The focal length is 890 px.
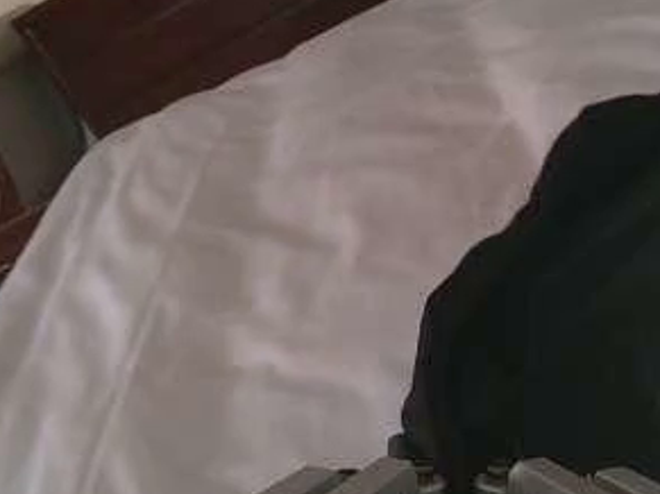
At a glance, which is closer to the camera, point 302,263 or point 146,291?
point 302,263

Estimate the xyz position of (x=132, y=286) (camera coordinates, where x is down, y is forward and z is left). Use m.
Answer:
(0.040, 0.924, 0.199)

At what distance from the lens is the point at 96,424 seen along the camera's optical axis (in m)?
0.71

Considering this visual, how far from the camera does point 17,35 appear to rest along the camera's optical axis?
3109 mm

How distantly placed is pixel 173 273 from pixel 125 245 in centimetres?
17.9

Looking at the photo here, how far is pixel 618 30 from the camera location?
2.696 feet

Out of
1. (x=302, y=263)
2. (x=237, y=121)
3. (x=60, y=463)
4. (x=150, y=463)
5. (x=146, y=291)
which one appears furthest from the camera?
(x=237, y=121)

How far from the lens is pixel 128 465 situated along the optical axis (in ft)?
2.09

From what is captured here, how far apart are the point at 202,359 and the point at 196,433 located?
0.10 metres

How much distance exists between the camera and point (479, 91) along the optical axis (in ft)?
3.02

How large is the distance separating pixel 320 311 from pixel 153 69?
2.62m

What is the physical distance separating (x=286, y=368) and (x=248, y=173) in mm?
469

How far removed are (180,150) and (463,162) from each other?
630 mm

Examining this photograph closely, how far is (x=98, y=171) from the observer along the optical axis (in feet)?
5.00

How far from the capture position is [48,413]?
2.606 ft

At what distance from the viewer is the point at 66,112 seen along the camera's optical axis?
346.5 centimetres

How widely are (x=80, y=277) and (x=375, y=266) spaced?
1.632 ft

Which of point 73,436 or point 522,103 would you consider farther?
point 522,103

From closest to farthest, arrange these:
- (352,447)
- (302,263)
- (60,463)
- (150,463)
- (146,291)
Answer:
(352,447) → (150,463) → (60,463) → (302,263) → (146,291)

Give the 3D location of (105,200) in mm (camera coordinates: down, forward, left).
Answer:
(-68, 1338, 328)

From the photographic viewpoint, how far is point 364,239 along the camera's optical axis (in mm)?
748

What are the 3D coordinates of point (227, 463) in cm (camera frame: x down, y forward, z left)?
(14.2, 59.0, 6.6)

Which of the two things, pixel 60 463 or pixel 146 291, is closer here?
pixel 60 463
